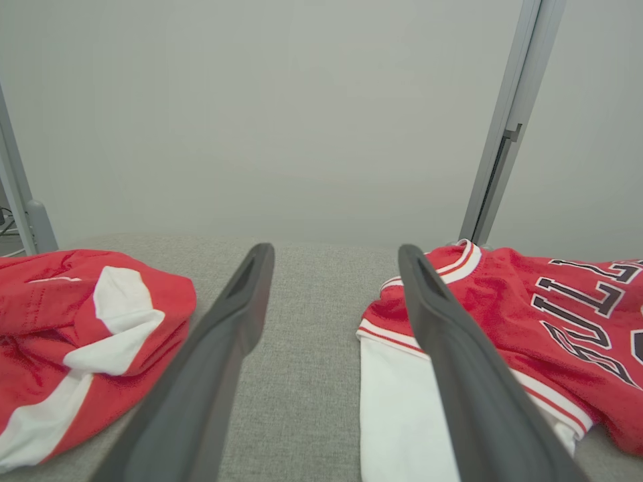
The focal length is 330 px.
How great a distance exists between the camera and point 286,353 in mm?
252

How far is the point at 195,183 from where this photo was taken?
0.713 meters

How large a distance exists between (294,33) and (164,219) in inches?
18.91

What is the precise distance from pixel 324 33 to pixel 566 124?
476 mm

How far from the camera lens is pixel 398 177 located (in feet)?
2.150

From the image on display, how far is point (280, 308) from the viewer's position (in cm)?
29.7

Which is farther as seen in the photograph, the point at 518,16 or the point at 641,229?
the point at 641,229

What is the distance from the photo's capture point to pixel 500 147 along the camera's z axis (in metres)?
0.620

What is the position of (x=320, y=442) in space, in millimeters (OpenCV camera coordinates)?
(0, 118, 194)

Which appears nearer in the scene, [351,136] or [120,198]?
[351,136]

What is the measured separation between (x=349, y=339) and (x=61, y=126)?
76.1 centimetres

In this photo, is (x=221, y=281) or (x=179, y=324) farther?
(x=221, y=281)

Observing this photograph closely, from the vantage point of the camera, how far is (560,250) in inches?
26.92

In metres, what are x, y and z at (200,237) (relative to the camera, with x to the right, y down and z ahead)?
(-0.157, -0.004, 0.442)

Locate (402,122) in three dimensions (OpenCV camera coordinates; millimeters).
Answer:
(154, -224, 605)

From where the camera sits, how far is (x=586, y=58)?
0.515 metres

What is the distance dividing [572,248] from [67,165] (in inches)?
43.91

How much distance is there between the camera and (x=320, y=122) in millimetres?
623

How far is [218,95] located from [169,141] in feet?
0.471

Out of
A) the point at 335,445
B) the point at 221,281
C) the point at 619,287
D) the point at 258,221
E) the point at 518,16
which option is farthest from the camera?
the point at 258,221

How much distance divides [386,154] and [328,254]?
32.3cm

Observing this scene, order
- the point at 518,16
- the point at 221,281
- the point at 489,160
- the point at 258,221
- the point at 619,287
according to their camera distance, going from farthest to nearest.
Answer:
the point at 258,221
the point at 489,160
the point at 518,16
the point at 221,281
the point at 619,287

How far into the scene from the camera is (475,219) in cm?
68.2
